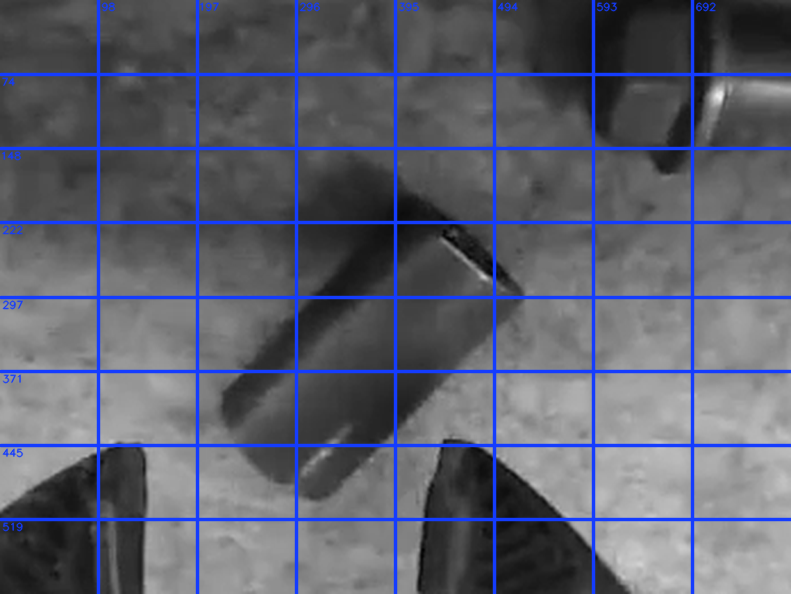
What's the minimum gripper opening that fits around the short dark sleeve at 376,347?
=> 21 millimetres
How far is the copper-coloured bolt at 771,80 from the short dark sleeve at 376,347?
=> 59 millimetres
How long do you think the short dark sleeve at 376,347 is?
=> 46 millimetres
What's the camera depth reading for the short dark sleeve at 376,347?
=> 144 millimetres
